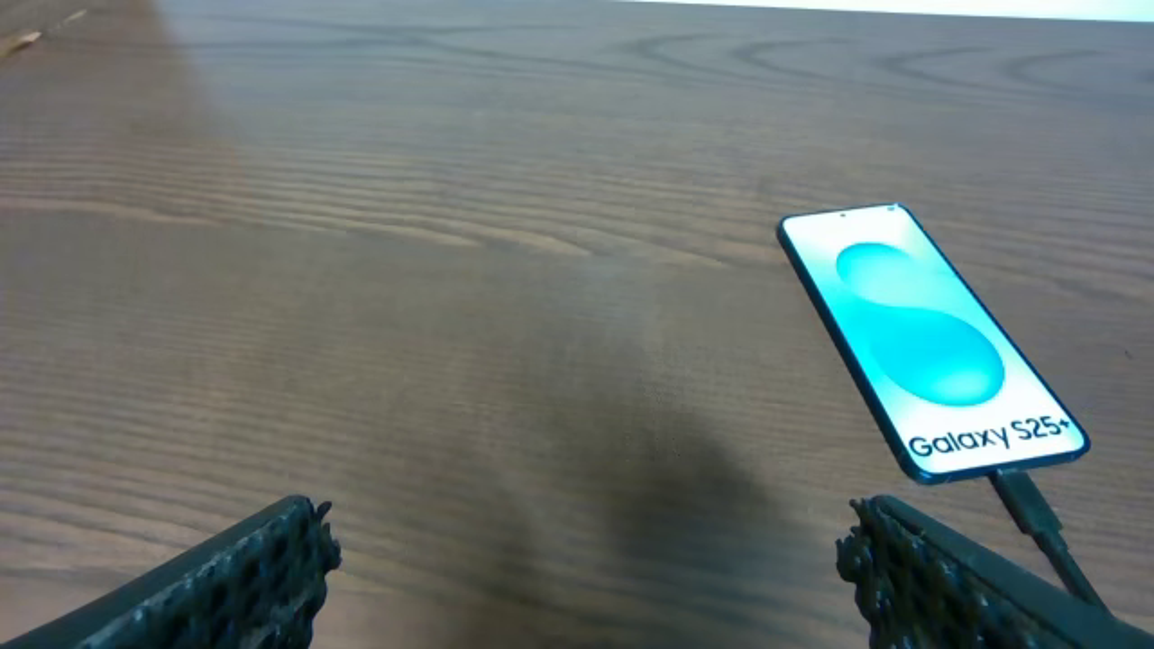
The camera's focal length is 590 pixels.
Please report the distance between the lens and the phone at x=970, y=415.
About 23.9 cm.

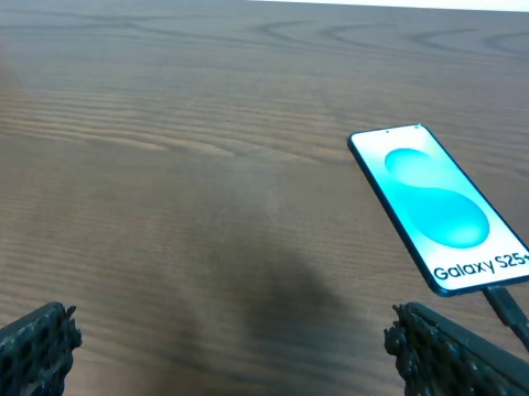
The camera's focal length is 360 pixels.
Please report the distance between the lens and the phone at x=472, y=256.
About 23.6 cm.

